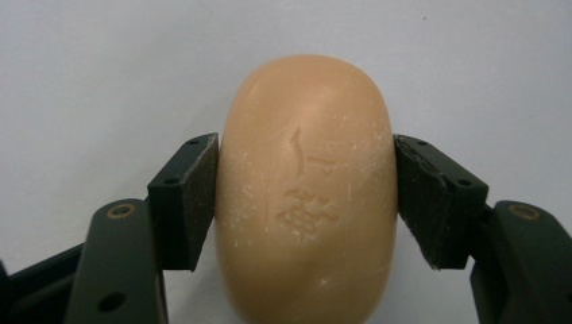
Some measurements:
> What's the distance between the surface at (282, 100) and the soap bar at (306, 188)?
1.1 inches
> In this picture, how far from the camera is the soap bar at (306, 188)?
3.2 inches
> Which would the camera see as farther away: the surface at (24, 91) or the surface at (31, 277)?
The surface at (24, 91)
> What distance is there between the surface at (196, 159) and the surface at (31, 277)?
1.7 inches
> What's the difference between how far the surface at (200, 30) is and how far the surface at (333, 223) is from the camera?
2.4 inches
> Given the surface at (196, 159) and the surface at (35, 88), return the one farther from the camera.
The surface at (35, 88)
